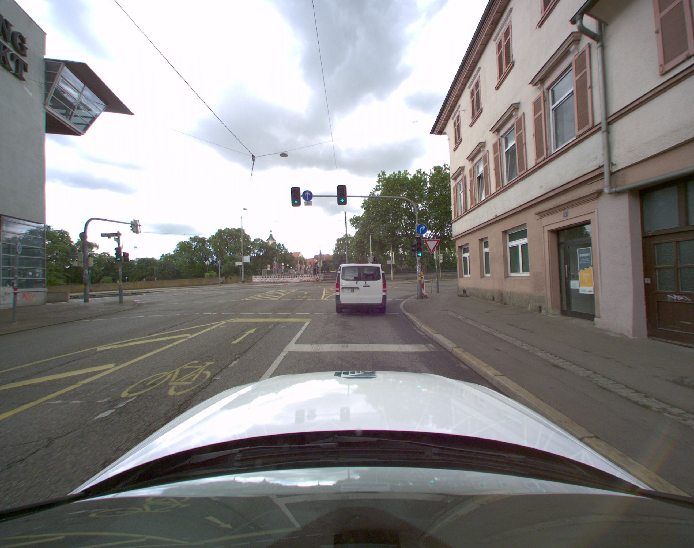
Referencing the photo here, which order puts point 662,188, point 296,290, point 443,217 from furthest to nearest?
1. point 443,217
2. point 296,290
3. point 662,188

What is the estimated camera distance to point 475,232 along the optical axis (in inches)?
508

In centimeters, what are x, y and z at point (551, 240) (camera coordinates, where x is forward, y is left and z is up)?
(773, -595, 92)

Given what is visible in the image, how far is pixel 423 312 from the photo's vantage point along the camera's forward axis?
9078 millimetres

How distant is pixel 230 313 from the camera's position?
31.2 feet

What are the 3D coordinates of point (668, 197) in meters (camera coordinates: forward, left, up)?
(4.94, -6.02, 1.41)

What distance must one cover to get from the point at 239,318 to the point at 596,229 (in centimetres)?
1021

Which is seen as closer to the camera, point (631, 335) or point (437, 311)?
point (631, 335)

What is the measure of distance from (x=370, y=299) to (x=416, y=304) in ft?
10.9

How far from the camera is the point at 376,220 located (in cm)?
3838

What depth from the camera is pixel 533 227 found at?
8433 mm

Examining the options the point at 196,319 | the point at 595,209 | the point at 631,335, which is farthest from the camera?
the point at 196,319

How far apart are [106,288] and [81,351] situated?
4619 centimetres

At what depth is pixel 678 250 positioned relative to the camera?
4855mm

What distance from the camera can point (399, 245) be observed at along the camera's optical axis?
175 feet

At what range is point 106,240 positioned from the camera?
14.4 metres

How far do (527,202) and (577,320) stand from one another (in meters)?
3.96

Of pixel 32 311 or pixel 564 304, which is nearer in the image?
pixel 564 304

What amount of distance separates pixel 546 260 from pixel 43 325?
1684cm

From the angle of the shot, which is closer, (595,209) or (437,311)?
(595,209)

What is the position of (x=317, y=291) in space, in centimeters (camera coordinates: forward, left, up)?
(1936, 253, -143)

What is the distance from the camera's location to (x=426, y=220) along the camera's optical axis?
132 feet

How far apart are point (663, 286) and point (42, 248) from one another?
26.8 metres
